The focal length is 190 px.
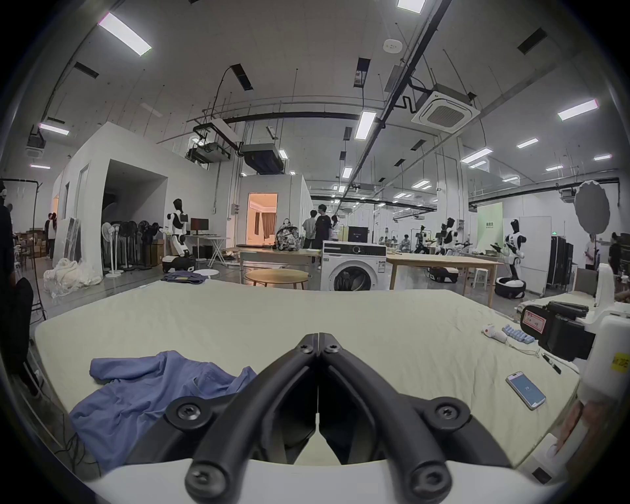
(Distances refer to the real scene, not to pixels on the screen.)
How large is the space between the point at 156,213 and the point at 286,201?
429.7cm

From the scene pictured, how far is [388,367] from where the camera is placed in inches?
16.76

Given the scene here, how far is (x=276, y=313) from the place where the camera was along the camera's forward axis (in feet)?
2.501

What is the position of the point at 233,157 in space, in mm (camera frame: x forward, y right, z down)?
(5683, -2898, -3350)

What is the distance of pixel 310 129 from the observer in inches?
252.89

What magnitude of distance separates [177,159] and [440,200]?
8.943 m

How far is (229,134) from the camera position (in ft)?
12.497

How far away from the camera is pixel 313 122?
5943 millimetres

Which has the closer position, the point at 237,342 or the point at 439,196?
the point at 237,342

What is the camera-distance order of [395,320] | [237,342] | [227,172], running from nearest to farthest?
[237,342] < [395,320] < [227,172]

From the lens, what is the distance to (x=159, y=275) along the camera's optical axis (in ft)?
9.683

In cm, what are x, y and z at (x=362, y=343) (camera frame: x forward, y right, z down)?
(55.7, 15.3, 30.0)

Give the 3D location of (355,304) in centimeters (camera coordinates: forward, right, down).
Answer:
(92.1, 20.6, 26.7)

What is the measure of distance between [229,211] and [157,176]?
9.029 feet

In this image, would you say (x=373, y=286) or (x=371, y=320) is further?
(x=373, y=286)

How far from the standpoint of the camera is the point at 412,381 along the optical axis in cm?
35.9

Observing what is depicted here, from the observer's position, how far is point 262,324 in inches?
25.55

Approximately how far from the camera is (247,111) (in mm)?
4781

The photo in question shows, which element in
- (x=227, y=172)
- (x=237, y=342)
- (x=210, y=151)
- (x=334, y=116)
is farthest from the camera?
(x=227, y=172)

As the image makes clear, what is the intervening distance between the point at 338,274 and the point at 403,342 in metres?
1.171

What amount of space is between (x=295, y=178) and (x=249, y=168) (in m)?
1.866

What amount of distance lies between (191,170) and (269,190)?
2874 millimetres

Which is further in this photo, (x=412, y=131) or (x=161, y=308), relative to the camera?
(x=412, y=131)
